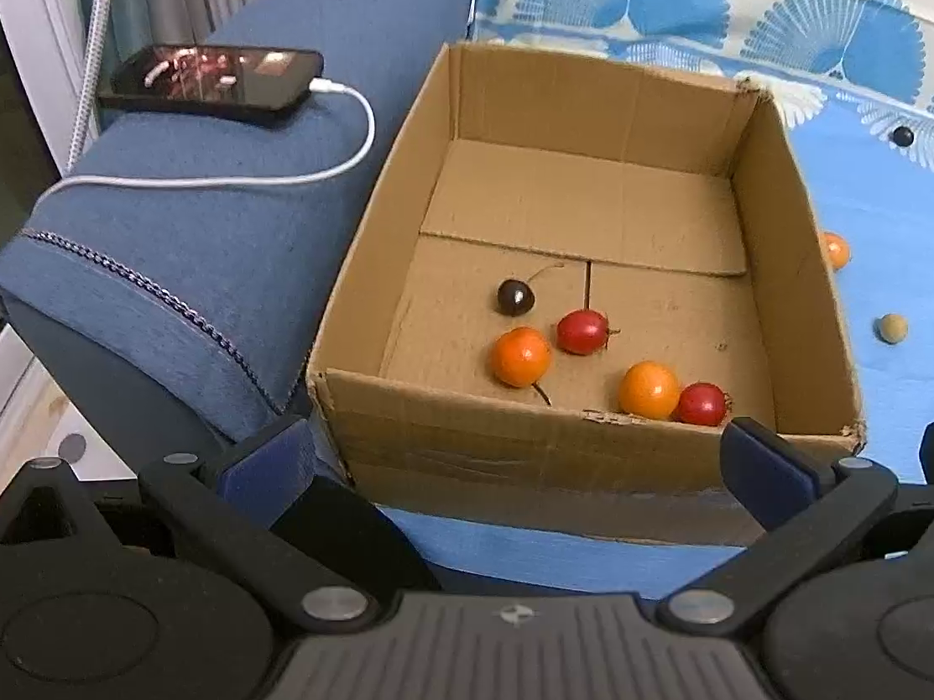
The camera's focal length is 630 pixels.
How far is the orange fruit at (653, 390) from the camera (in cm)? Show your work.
True size ≈ 3.7 cm
Edges: (621, 382), (678, 397)
Size in pixels = √((678 − 621)² + (397 − 382)²) = 59 px
Depth = focal length × true size ÷ size in pixels = 630 × 3.7 ÷ 59 = 39.5 cm
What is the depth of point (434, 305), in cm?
44.3
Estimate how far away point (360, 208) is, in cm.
41.3
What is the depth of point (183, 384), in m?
0.27
